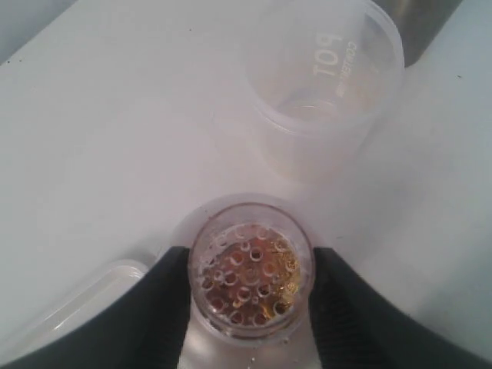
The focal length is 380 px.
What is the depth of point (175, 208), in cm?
34.5
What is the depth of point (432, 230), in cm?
31.5
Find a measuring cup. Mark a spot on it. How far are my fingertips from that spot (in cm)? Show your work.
Where the fingertips would meet: pixel (250, 268), depth ≈ 12.0 cm
Measuring cup: pixel (324, 59), depth ≈ 30.3 cm
Forward = object depth − fingertip depth = 30.3 − 12.0 = 18.3 cm
Right of the fingertips ≈ 6.1 cm
Down from the fingertips ≈ -11.8 cm
Distance = √(forward² + right² + down²) = √(18.3² + 6.1² + (-11.8)²) = 22.6 cm
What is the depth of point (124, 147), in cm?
37.2
